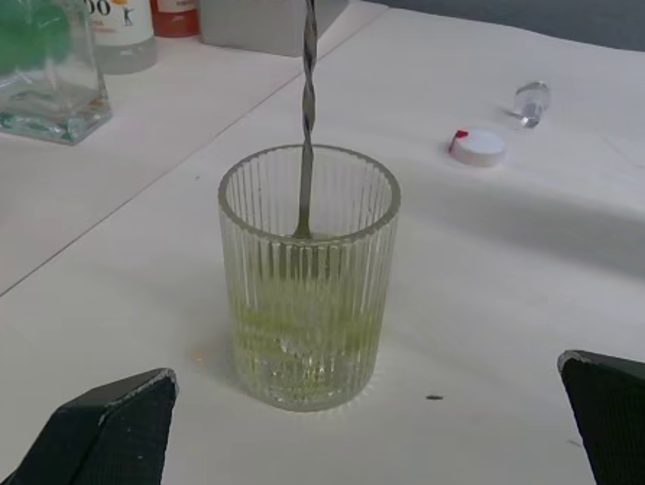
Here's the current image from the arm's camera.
Input: Let's figure out how wide the white cap at (476, 146) is.
[a] 0.014 m [b] 0.038 m [c] 0.023 m
Output: [b]
